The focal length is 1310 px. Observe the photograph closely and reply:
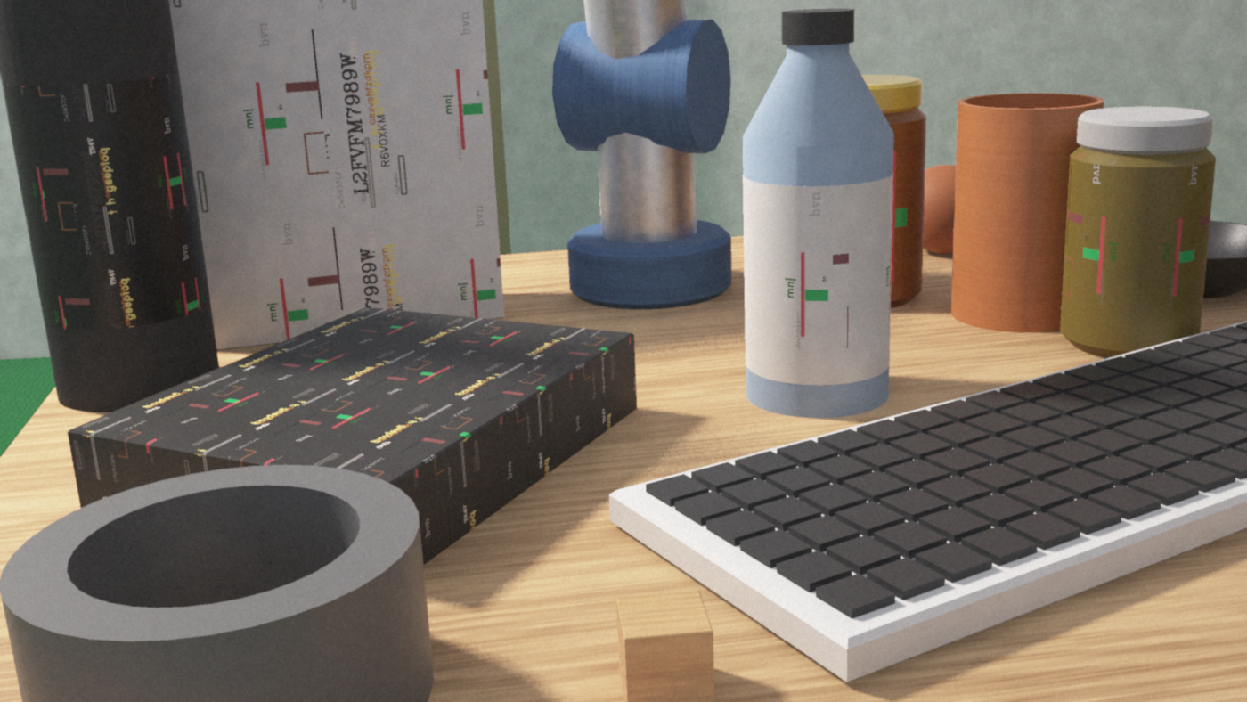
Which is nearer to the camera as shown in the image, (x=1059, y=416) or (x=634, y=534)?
(x=634, y=534)

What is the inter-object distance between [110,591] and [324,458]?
90 millimetres

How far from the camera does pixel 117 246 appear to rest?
0.590 metres

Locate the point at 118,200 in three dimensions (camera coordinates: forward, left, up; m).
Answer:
(0.586, 0.225, 0.067)

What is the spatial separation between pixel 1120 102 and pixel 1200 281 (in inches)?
140.54

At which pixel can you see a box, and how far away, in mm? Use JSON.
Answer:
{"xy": [382, 412], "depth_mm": 487}

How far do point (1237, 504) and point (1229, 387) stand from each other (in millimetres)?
110

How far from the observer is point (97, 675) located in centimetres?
30.8

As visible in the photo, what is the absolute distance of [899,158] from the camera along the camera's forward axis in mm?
698

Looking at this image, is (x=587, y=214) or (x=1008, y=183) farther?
(x=587, y=214)

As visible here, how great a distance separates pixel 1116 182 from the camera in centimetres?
59.8

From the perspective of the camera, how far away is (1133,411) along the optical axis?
0.509 metres

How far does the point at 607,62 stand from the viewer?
0.723 metres

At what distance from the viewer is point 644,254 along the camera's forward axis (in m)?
0.735

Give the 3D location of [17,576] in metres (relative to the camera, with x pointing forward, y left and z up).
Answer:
(0.338, 0.156, -0.058)

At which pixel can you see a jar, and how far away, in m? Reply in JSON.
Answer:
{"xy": [1136, 228], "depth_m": 0.599}

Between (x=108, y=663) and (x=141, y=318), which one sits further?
(x=141, y=318)

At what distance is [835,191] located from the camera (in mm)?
536

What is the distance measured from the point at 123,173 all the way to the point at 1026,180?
0.428 m
